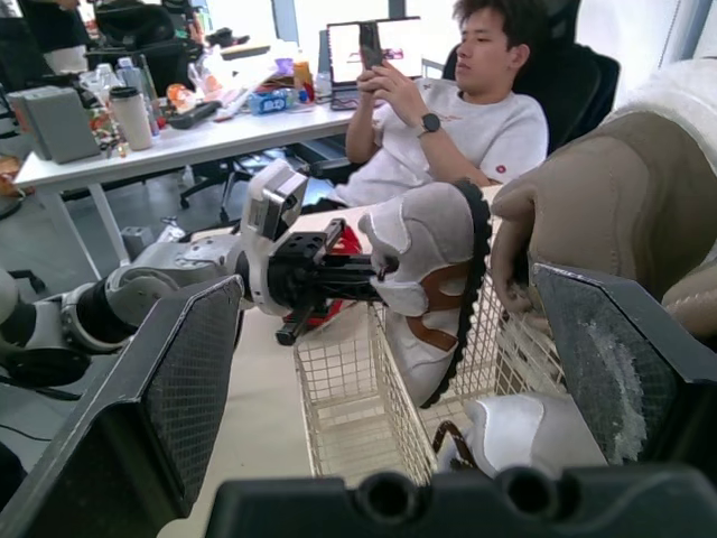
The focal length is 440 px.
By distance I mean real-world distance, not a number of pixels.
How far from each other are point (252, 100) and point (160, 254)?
121.3 cm

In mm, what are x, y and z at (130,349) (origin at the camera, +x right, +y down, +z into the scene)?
(-36, 12, 67)

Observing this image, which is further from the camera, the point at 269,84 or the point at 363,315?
the point at 269,84

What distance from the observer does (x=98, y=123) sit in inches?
50.79

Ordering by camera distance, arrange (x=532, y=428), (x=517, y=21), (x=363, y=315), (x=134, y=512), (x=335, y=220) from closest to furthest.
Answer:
(x=134, y=512), (x=532, y=428), (x=335, y=220), (x=363, y=315), (x=517, y=21)

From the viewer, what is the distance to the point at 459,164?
0.947 metres

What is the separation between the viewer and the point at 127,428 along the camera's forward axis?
2.38 inches

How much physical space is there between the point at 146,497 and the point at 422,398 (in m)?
0.234

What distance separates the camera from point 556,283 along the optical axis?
0.096 m

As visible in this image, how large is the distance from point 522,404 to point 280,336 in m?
0.175

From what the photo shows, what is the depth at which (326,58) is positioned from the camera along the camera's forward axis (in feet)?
5.286

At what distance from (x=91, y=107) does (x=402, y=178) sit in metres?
1.006

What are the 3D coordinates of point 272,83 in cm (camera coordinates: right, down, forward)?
(-30.2, -64.1, 150.5)

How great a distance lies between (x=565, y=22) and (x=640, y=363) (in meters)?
1.203

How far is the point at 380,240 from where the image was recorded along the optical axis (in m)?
0.242

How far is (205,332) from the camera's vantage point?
0.081m

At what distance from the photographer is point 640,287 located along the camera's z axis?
0.077 meters

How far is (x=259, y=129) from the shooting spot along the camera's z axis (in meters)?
1.310

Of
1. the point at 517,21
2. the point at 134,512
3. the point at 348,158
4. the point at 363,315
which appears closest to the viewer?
the point at 134,512

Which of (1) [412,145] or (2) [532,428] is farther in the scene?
(1) [412,145]

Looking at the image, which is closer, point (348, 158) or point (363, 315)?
point (363, 315)

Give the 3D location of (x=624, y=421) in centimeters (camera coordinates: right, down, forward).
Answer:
(4.4, 2.5, 7.1)

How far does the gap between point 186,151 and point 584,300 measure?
130.0 centimetres
